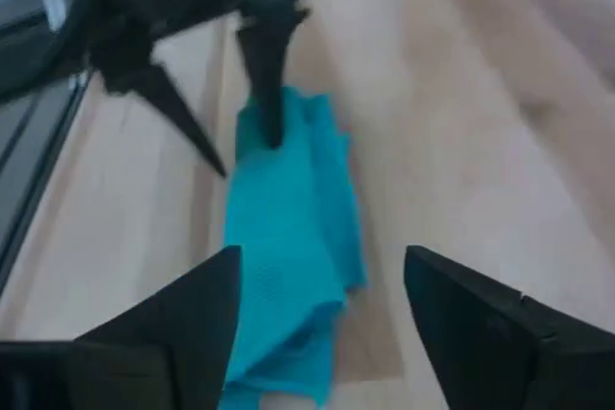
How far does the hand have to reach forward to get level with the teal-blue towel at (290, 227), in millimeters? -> The teal-blue towel at (290, 227) is 80 millimeters ahead.
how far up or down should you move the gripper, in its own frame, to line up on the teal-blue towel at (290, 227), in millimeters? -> Shift 29 millimeters down.
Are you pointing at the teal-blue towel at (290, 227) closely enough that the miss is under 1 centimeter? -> No.
